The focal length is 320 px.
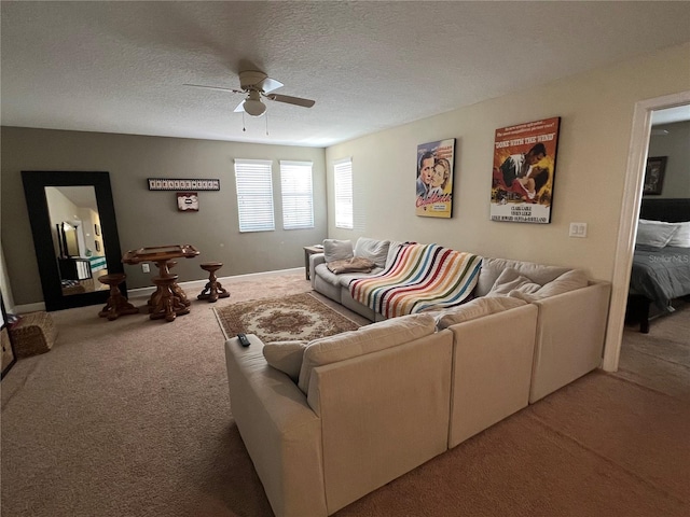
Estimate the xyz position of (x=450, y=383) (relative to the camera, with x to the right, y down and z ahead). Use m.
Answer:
(0.57, 0.68, 1.71)

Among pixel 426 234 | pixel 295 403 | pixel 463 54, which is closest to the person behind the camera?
pixel 295 403

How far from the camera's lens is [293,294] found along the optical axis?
16.0 ft

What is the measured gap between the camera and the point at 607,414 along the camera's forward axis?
2.11 metres

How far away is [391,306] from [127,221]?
4198mm

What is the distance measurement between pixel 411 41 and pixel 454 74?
2.42ft

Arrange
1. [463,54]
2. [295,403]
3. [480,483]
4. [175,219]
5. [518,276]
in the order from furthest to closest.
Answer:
[175,219] > [518,276] > [463,54] > [480,483] > [295,403]

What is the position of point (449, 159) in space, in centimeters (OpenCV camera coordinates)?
(121, -115, 371)

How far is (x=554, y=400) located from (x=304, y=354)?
1.94 m

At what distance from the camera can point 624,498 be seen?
1.52 meters

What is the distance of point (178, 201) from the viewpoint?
5.08 meters

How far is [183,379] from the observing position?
2.63 m

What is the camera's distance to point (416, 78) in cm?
263

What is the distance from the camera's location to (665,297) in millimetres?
3238

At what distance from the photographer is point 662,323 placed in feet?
11.6

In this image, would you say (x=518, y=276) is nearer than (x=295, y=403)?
No

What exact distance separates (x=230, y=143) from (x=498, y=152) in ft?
13.8

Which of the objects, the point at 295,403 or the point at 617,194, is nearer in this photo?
the point at 295,403

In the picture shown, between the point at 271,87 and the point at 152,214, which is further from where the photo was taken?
the point at 152,214

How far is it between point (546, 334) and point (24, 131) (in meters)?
6.16

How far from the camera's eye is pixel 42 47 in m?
1.99

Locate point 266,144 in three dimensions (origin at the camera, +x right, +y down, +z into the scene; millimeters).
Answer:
(-1403, -2041, 5711)

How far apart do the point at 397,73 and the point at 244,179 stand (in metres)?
3.78
